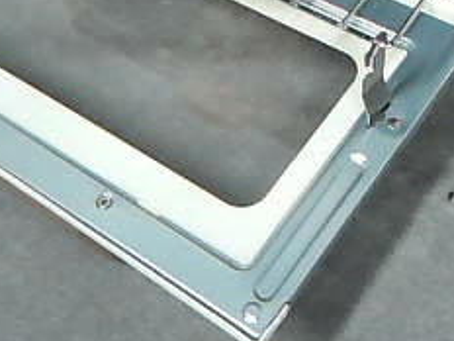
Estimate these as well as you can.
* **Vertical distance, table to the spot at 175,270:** 1.5 inches.
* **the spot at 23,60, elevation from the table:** 0.0 inches.
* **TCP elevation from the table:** 9.0 inches.
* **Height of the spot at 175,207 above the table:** 1.5 inches.
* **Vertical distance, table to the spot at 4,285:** 0.0 inches.
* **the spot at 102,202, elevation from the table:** 1.5 inches.
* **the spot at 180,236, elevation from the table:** 1.5 inches.
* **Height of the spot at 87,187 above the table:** 1.5 inches.
